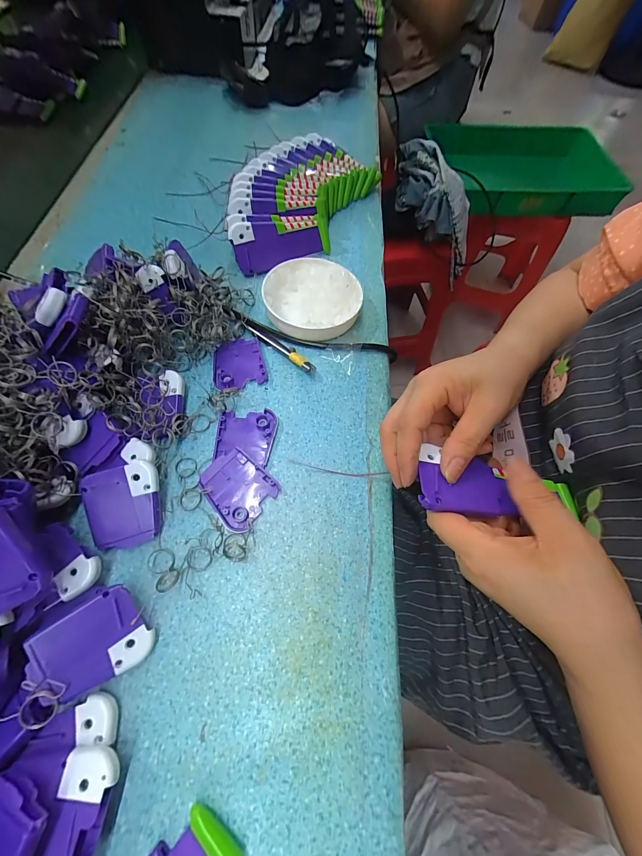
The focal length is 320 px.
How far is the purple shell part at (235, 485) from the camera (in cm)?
27.4
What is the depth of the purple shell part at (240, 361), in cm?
32.9
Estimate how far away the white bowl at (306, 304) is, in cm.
35.6
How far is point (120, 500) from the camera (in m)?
0.244
